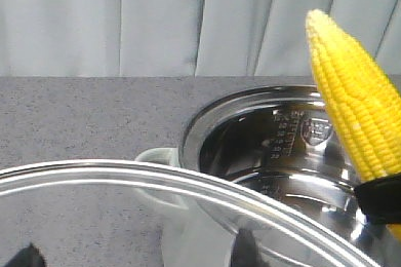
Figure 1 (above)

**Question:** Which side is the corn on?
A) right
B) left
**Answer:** A

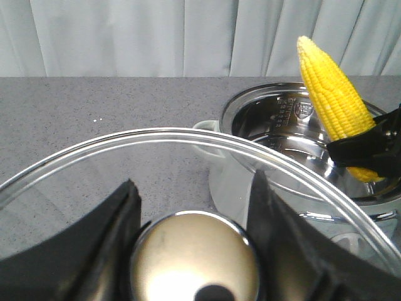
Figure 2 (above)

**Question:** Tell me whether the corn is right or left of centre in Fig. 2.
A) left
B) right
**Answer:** B

